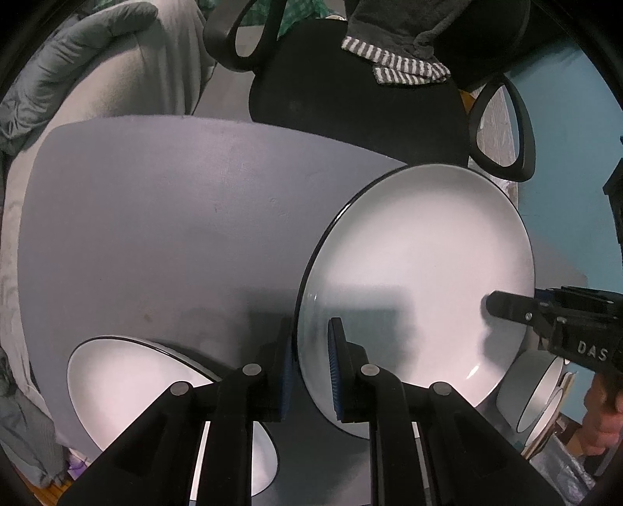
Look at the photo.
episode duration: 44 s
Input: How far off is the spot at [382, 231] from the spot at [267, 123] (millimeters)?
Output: 315
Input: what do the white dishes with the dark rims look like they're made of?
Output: Enamel-coated metal
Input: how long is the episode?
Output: 44 s
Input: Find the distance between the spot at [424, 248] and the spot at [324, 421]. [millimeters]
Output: 141
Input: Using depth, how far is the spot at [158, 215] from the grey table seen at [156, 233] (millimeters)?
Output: 10
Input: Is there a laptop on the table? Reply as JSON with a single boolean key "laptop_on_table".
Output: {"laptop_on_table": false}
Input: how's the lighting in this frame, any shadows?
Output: The lighting is fairly soft and indoor, with visible shadows of the gripper falling on the dishes and table.
